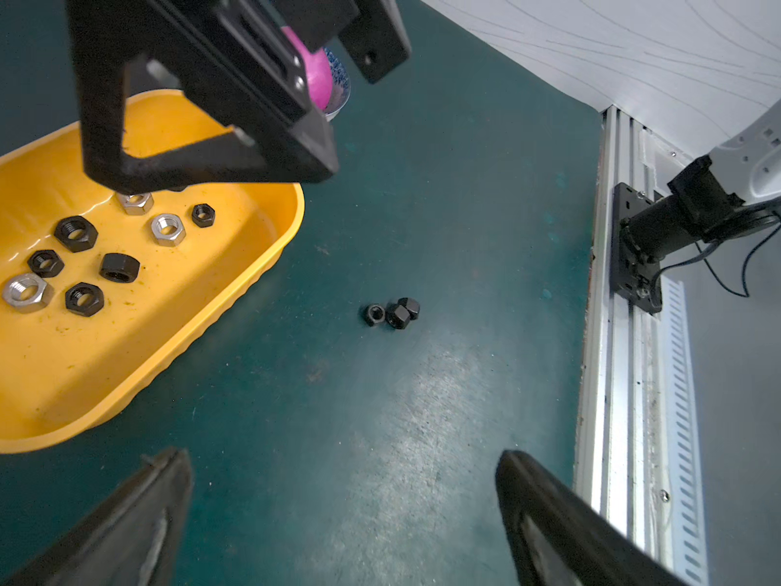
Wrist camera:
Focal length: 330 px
[INFO] gripper lateral delta to the yellow-orange storage box at (x=6, y=365): Left: 228 mm.
[INFO] remaining TCP advance to the yellow-orange storage box at (x=6, y=365): 112 mm.
